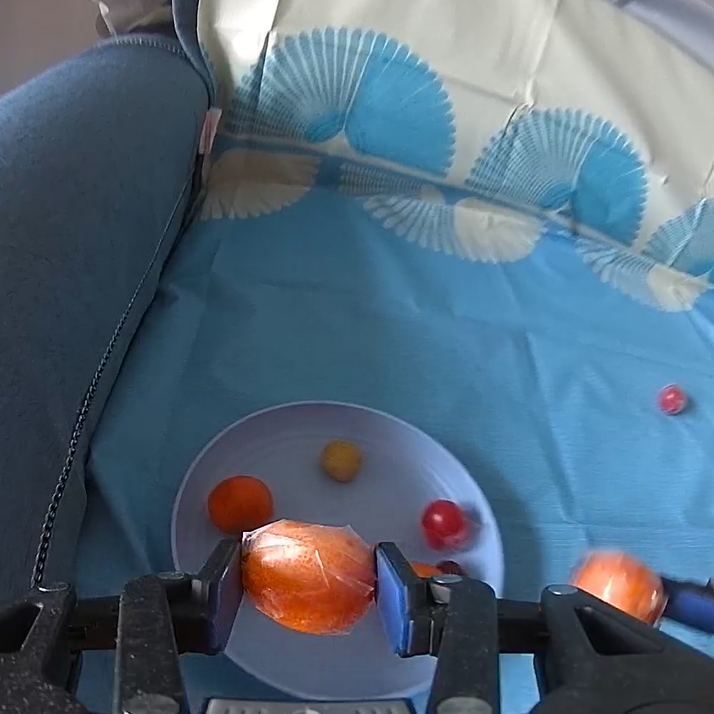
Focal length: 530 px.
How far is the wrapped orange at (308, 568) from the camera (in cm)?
14.1
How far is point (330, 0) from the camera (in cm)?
45.0
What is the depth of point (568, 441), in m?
0.417
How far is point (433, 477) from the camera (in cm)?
35.1
